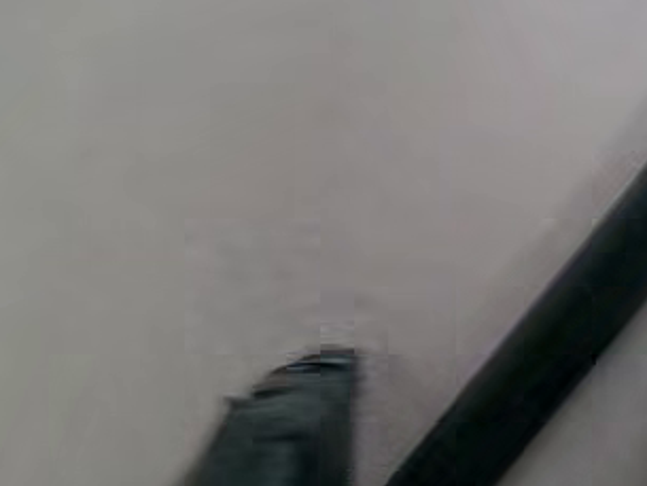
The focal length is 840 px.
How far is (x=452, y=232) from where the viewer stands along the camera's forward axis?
112 mm

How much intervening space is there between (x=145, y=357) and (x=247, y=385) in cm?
1.5

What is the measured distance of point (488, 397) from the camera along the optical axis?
0.098 m

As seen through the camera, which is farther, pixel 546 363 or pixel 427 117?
pixel 427 117

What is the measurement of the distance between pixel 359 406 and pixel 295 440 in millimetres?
27

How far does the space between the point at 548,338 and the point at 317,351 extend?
0.030m

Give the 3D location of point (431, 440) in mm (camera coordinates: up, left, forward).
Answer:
(-24, -13, 99)

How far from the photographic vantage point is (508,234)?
0.357 ft

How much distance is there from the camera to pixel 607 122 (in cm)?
11.1

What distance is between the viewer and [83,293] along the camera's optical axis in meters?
0.123

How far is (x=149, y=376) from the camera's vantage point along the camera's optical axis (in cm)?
11.5

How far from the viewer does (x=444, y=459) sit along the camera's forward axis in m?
0.096

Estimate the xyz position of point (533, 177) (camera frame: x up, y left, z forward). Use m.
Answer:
(0.009, -0.028, 0.111)

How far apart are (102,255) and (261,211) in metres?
0.024

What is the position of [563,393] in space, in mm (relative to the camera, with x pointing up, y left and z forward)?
(-18, -29, 97)

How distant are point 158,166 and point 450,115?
0.144 feet

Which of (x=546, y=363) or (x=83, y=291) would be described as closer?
(x=546, y=363)

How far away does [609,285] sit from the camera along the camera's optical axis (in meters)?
0.099

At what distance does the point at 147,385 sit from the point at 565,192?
61mm

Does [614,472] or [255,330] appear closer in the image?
[614,472]

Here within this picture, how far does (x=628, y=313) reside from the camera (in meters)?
0.098
